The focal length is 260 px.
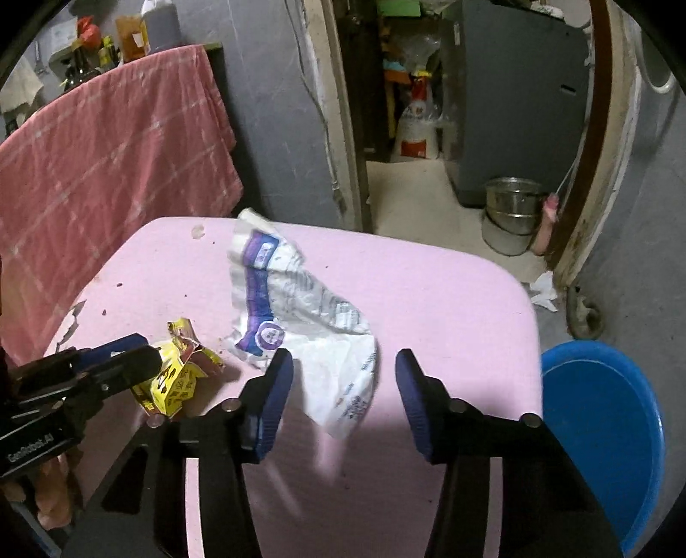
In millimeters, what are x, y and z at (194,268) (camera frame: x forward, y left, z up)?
(203, 125, 15)

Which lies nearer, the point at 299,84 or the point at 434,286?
the point at 434,286

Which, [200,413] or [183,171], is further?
[183,171]

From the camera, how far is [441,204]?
1.021 meters

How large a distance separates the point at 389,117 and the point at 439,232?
0.774 m

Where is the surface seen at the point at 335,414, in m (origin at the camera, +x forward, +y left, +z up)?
(0.112, 0.002, -0.060)

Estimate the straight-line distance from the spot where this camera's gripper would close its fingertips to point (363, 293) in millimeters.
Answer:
47

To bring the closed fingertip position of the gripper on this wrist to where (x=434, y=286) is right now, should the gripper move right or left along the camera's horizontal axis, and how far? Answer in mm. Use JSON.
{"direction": "right", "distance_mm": 58}

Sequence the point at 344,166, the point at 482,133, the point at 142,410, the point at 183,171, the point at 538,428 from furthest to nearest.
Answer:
the point at 482,133
the point at 344,166
the point at 183,171
the point at 142,410
the point at 538,428

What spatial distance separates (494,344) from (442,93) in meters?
1.373

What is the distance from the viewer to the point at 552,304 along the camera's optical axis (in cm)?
63.6

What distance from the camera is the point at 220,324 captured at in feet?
0.527

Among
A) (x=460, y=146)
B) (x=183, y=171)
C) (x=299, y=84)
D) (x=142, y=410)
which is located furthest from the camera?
(x=460, y=146)

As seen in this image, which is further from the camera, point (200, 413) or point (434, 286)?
point (434, 286)

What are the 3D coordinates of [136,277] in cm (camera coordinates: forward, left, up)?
(21.2, 20.9, 0.9)

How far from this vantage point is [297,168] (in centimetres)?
62.2

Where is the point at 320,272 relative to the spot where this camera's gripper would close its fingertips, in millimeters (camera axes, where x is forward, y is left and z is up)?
(49, 14, 45)

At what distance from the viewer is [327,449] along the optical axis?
10.4cm

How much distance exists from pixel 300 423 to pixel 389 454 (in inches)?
1.78

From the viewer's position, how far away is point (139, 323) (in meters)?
0.171

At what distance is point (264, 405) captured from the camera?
0.078m

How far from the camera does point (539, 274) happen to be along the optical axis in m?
0.710

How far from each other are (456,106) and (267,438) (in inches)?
44.51

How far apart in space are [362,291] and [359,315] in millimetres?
27

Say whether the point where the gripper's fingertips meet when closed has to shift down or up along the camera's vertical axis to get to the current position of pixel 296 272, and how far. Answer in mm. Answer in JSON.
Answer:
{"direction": "up", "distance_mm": 43}

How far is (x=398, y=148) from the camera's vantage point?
1.319 metres

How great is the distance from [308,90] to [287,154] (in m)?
0.181
